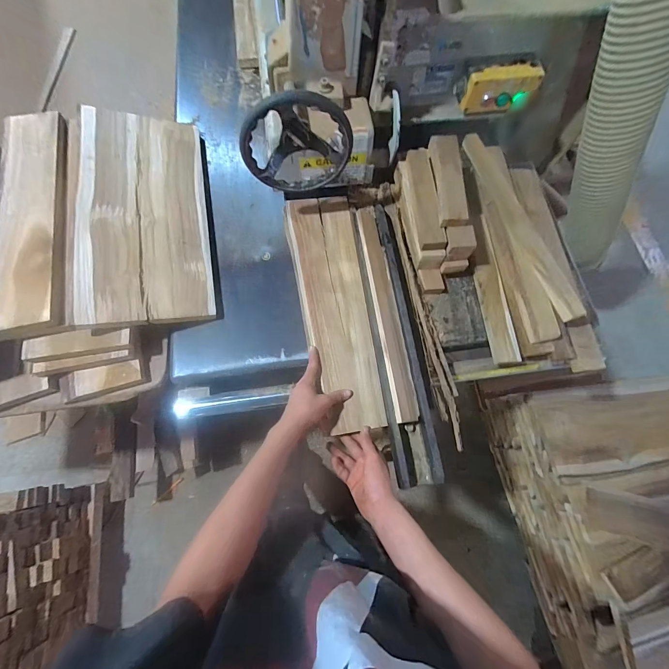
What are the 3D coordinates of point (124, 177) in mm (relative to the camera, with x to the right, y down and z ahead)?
(-447, -333, 690)

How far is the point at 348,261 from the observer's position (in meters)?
0.70

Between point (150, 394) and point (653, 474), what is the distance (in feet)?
5.13

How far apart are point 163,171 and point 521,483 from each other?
55.37 inches

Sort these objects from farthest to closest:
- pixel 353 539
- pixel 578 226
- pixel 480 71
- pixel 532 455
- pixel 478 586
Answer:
pixel 478 586 → pixel 532 455 → pixel 578 226 → pixel 480 71 → pixel 353 539

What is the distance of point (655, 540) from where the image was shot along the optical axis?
0.85 metres

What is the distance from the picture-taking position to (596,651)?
890 millimetres

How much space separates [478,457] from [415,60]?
1.46 meters

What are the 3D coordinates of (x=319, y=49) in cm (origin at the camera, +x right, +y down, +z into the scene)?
(-2.5, -49.2, 56.0)

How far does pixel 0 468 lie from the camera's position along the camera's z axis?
4.378 feet

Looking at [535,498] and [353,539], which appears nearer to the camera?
[353,539]

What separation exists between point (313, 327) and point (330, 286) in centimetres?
9.8

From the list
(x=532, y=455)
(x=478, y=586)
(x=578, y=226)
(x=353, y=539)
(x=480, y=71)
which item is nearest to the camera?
(x=353, y=539)

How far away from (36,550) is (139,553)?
36.2 centimetres

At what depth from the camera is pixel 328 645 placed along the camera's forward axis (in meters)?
0.28

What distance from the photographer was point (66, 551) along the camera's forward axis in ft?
3.38

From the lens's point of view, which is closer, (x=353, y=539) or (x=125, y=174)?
(x=353, y=539)

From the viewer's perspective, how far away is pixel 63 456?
138.8 centimetres

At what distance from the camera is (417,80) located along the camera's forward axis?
2.246 feet

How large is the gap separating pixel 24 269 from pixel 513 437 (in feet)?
4.57

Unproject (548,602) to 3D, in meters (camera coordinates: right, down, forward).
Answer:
(0.687, 0.860, 1.042)

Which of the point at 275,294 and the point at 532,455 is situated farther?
the point at 532,455

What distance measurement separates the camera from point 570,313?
0.62 m
